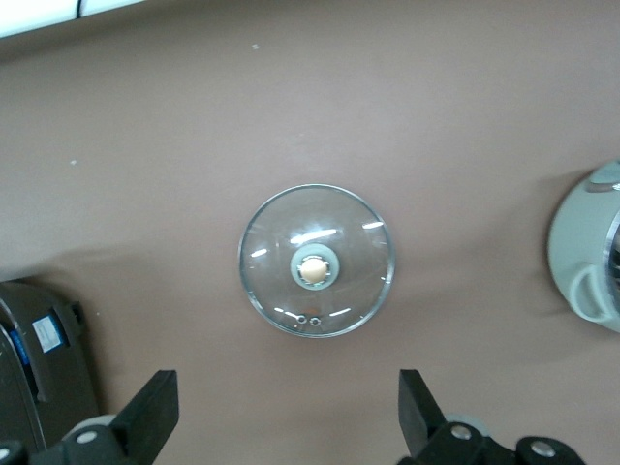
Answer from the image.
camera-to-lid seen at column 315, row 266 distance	52.3 cm.
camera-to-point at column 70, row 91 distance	57.7 cm.
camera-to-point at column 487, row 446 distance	10.0 cm.
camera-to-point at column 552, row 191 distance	55.7 cm.
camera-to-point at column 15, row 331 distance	46.6 cm.
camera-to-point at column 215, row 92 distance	56.7 cm.
